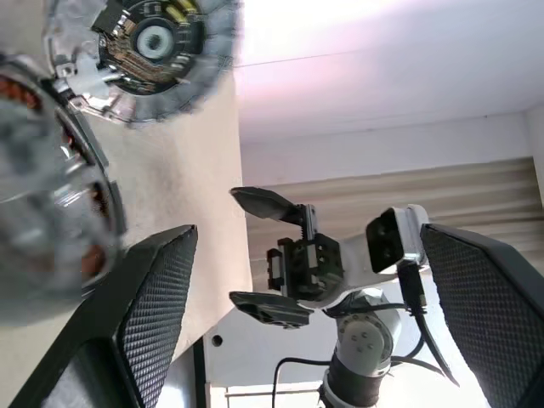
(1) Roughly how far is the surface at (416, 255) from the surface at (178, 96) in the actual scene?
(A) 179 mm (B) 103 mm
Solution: (A)
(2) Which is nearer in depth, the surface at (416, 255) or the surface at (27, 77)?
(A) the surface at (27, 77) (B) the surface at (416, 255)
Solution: (A)
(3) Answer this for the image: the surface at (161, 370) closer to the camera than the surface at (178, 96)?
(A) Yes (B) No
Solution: (A)
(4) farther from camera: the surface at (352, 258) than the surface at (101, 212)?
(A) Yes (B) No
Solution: (A)
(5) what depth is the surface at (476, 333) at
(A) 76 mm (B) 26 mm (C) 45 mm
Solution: (A)
